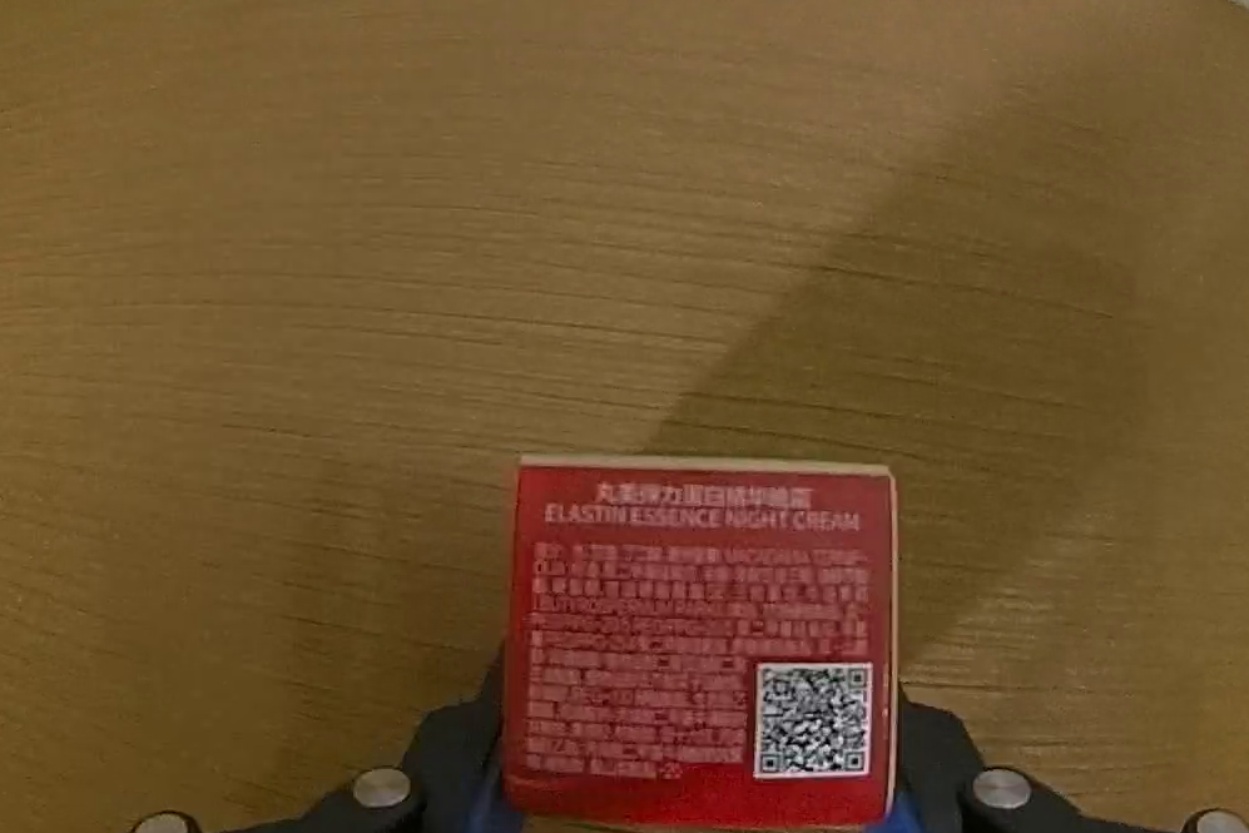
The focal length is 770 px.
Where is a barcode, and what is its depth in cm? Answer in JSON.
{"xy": [811, 708], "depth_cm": 8.2}
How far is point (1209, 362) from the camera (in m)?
0.154
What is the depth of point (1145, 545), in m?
0.140
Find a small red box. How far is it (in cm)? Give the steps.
Location: (699, 618)
Opposite edges: (508, 640), (893, 646)
Size in the image = sqrt((893 - 508)^2 + (646 - 640)^2) = 385 px
Real size ≈ 4.4 cm
Distance from the camera = focal length * real size / size in the image = 770 * 4.4 / 385 = 8.8 cm
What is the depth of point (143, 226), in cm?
15.6
